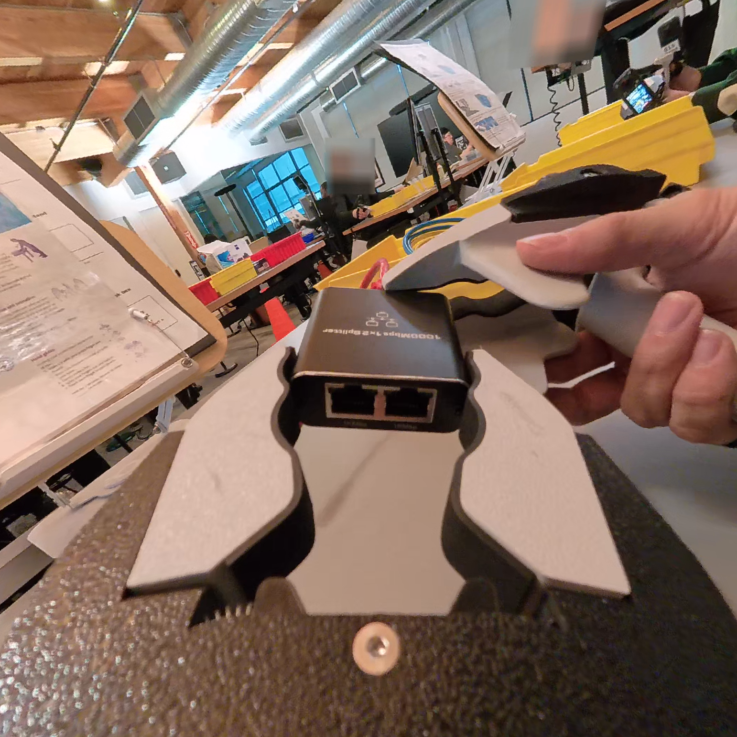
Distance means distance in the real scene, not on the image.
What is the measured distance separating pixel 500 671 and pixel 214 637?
3.6cm

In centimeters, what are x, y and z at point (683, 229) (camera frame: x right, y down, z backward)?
(10.2, -4.4, -12.4)

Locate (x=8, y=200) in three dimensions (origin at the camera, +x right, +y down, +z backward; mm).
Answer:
(-403, -186, -454)

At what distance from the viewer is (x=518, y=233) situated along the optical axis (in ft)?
0.492

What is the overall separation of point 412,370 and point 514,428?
34 mm

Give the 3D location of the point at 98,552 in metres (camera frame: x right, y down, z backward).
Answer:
(-0.045, 0.031, -0.064)

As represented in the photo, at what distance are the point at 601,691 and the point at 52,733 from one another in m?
0.064

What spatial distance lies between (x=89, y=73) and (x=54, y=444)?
21.130 feet

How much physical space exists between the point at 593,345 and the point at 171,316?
458 mm

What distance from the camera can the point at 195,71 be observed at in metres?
4.244

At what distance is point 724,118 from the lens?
2.643ft

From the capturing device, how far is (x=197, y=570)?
0.200 ft

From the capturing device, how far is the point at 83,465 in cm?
172.1

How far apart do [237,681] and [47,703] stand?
0.079 feet

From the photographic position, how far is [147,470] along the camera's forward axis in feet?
0.261

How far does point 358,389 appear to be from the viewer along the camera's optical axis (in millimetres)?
112

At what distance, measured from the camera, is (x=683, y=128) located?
540 mm

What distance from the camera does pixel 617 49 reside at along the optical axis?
7.477 feet
